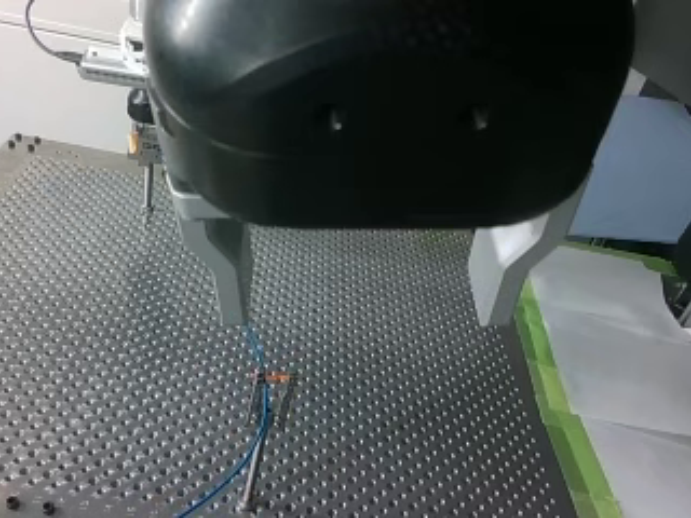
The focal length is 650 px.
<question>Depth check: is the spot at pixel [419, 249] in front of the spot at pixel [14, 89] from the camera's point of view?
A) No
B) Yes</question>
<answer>B) Yes</answer>
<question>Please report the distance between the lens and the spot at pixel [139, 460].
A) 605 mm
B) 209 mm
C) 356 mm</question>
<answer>A) 605 mm</answer>
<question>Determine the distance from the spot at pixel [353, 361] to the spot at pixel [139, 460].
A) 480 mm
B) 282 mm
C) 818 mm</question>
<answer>B) 282 mm</answer>
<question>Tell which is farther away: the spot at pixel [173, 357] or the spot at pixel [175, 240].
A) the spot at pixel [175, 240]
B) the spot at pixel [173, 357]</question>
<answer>A) the spot at pixel [175, 240]</answer>
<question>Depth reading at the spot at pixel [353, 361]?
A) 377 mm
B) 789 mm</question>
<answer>B) 789 mm</answer>
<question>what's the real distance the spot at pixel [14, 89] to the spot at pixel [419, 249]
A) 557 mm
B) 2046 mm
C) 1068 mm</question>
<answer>C) 1068 mm</answer>
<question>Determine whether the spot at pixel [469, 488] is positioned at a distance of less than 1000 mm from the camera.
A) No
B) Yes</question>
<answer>B) Yes</answer>
